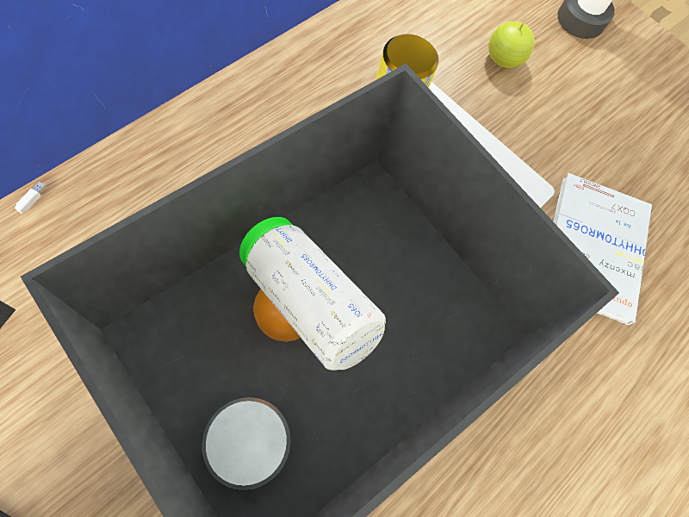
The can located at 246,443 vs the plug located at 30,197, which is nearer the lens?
can
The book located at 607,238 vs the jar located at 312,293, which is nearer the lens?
jar
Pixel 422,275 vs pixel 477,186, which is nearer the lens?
pixel 477,186
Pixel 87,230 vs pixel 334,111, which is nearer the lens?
pixel 334,111
